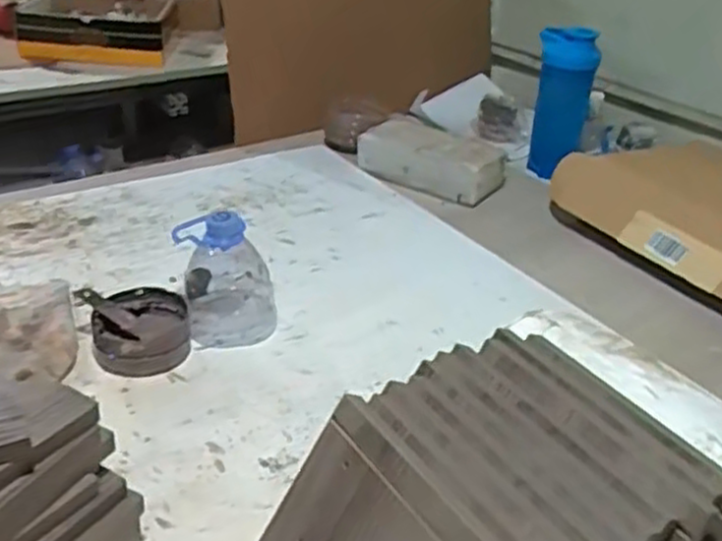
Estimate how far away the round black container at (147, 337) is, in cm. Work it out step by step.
Edges: (91, 331), (190, 331)
Real size ≈ 9.7 cm
Size in pixels = 190 - 91 = 99 px
Focal length ≈ 760 px
Depth = focal length * real size / size in pixels = 760 * 9.7 / 99 = 74.5 cm
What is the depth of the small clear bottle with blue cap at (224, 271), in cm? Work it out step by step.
Edges: (214, 211), (241, 347)
Real size ≈ 14.0 cm
Size in pixels = sqrt((241 - 214)^2 + (347 - 211)^2) = 139 px
Depth = focal length * real size / size in pixels = 760 * 14.0 / 139 = 76.5 cm
